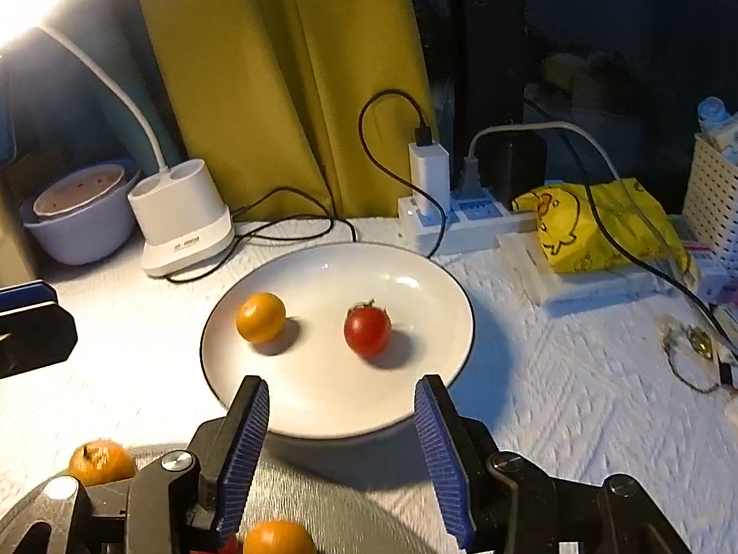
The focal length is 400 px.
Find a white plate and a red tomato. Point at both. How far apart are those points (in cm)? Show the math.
White plate: pixel (326, 393), depth ≈ 24.0 cm
Red tomato: pixel (366, 327), depth ≈ 24.9 cm
Gap in the image plane ≈ 4.7 cm
Depth gap = 24.9 - 24.0 = 0.9 cm
Total distance = sqrt(gap in the image plane^2 + depth gap^2) = sqrt(4.7^2 + 0.9^2) = 4.8 cm
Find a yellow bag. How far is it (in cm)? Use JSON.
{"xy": [574, 242], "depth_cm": 26.0}
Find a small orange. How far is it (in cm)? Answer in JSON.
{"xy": [279, 553], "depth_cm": 13.9}
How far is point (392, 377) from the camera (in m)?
0.244
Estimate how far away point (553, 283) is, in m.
0.271
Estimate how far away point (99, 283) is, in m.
0.373
